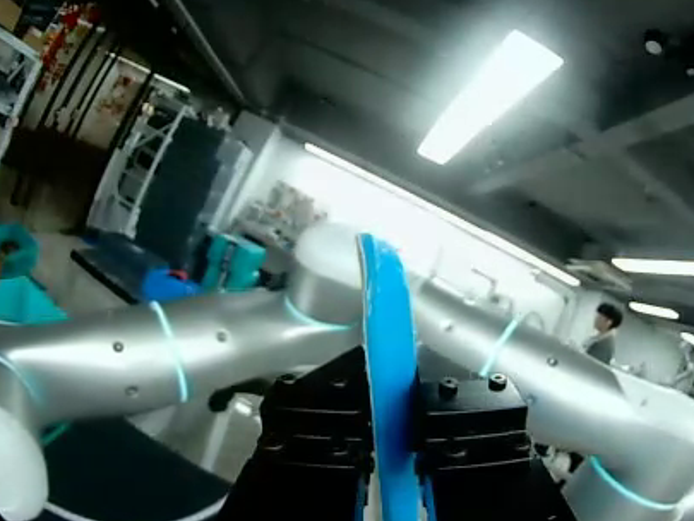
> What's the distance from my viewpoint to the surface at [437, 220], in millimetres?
4874 millimetres
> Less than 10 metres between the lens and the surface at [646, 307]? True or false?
true
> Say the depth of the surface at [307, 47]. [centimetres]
318.5 centimetres
